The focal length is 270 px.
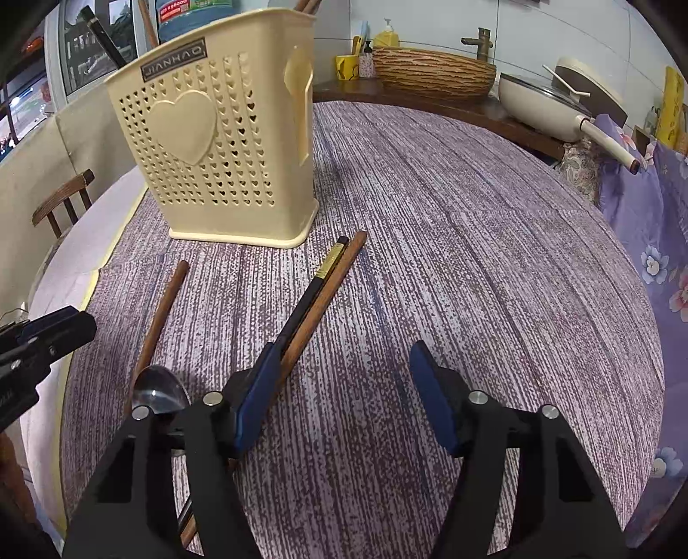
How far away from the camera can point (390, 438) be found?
10.5 centimetres

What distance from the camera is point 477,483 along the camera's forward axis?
0.135ft

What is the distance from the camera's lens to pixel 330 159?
27.8 centimetres

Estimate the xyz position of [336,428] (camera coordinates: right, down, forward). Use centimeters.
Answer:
(-0.3, 7.0, 10.9)

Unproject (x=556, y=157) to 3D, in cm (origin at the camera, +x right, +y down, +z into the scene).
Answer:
(53.1, -30.1, 44.8)

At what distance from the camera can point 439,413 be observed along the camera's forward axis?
7.7 cm

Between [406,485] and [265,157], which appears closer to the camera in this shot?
[406,485]

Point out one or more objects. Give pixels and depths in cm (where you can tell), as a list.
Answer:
- brown chopstick [161,314]: 14.4 cm
- pan [546,103]
- cream perforated utensil holder [219,142]: 12.7 cm
- metal spoon [157,389]: 9.5 cm
- purple woven cloth [473,241]: 18.9 cm

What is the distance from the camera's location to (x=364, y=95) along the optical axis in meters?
0.58

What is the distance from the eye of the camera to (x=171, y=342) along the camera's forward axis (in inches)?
5.30

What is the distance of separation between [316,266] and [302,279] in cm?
1.4

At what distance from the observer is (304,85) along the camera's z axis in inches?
5.20

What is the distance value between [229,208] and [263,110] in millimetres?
77

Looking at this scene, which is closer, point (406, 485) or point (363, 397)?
point (406, 485)

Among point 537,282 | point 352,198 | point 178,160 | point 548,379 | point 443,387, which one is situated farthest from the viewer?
point 352,198

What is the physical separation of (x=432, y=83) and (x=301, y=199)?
617mm

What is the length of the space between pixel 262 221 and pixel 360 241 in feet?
0.23

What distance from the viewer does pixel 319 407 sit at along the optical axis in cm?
11.6
